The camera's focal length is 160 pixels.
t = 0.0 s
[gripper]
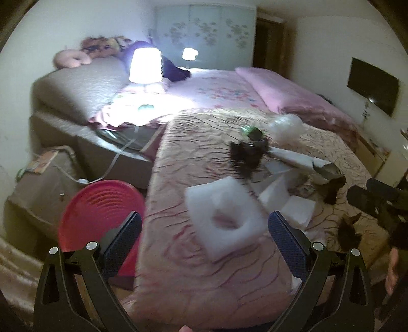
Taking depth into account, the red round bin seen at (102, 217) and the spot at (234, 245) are 34.4 cm apart.
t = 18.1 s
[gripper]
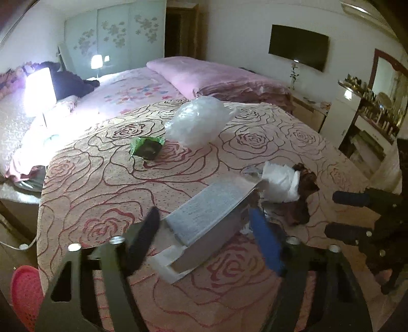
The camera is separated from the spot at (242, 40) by 200.7 cm.
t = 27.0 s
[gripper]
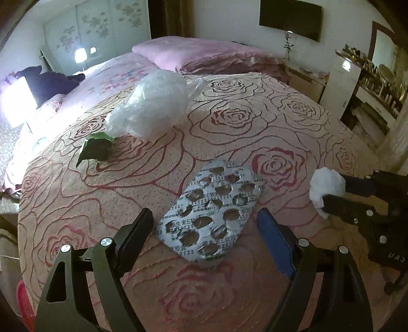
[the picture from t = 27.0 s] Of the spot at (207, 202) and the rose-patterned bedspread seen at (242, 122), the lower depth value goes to the spot at (207, 202).
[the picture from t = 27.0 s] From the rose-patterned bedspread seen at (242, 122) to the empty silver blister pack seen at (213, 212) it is 13.3 cm.
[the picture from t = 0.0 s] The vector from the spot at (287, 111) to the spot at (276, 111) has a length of 6.4 cm.
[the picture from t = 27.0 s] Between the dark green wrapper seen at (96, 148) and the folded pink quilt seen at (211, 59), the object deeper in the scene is the folded pink quilt.
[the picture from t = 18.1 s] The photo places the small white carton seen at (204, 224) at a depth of 11.0 cm.
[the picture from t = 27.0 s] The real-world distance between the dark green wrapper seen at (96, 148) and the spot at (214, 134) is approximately 13.5 cm.
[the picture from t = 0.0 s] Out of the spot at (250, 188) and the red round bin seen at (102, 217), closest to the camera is the spot at (250, 188).
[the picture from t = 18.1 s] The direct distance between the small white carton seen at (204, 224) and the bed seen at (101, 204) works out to 12.0 cm.
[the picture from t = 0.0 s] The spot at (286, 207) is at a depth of 19.3 cm.
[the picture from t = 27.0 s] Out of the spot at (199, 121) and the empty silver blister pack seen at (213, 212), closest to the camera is the empty silver blister pack seen at (213, 212).
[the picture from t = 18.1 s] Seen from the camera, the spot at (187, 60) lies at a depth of 138.1 cm.
